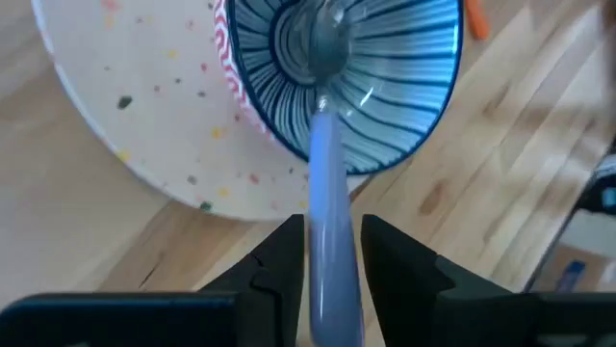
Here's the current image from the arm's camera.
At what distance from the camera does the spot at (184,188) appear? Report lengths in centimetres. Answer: roughly 15.2 centimetres
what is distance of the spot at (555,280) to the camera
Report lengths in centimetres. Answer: roughly 221.7 centimetres
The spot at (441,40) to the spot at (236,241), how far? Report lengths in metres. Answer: roughly 0.151 metres
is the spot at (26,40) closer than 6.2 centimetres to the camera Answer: no
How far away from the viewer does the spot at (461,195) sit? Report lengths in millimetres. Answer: roughly 292 millimetres
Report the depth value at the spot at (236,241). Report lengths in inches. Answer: roughly 6.9 inches
